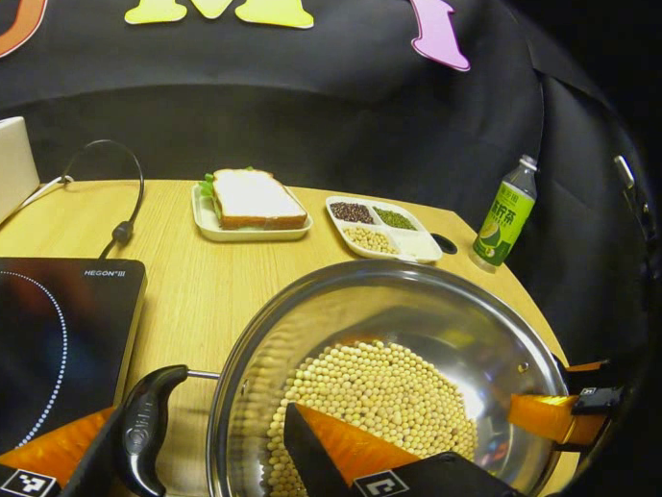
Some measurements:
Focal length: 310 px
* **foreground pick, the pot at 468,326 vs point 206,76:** the pot at 468,326
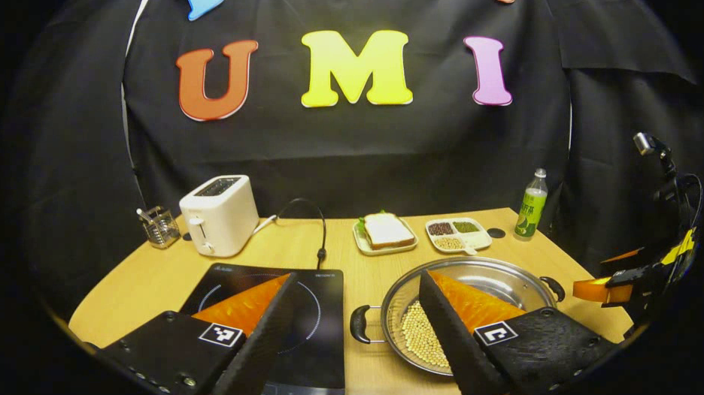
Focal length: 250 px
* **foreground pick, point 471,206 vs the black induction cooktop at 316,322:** the black induction cooktop at 316,322
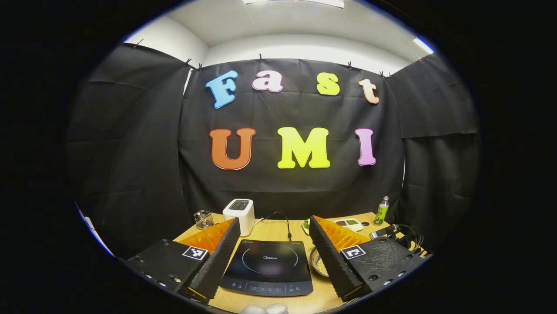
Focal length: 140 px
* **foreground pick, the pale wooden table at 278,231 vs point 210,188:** the pale wooden table at 278,231
